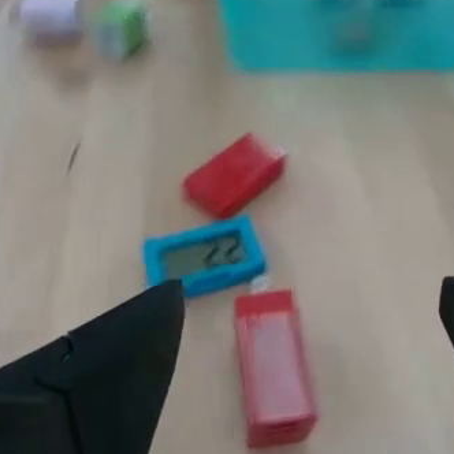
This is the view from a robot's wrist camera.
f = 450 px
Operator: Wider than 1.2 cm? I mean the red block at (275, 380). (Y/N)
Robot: Y.
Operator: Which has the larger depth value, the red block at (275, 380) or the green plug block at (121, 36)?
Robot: The green plug block.
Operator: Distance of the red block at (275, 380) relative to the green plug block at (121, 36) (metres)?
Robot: 0.307 m.
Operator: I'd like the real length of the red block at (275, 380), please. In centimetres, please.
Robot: 6.4 cm.
